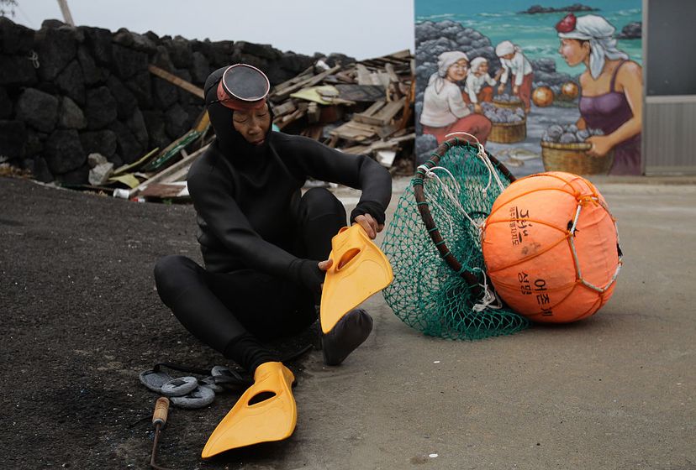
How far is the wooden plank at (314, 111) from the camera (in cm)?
1385.9
